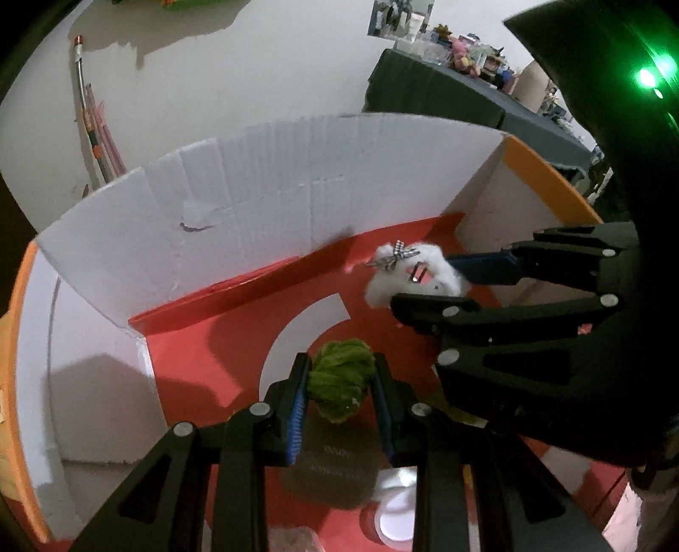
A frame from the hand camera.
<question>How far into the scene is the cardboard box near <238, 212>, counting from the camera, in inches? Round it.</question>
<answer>Roughly 4 inches.</answer>
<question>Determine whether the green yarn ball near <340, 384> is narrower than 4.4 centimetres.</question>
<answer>Yes.</answer>
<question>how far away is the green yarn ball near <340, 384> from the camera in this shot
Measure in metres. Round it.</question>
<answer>Roughly 0.10 metres.</answer>
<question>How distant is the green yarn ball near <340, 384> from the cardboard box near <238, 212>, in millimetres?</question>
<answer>Roughly 90 millimetres.</answer>
